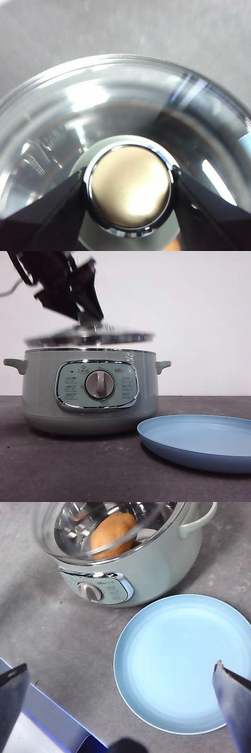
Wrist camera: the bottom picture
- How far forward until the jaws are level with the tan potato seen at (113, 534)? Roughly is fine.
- 0.31 m
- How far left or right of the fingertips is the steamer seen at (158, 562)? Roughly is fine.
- 0.05 m right
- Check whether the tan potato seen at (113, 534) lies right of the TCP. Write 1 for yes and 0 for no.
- 0
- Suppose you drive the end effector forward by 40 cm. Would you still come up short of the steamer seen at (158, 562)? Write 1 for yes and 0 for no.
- 0
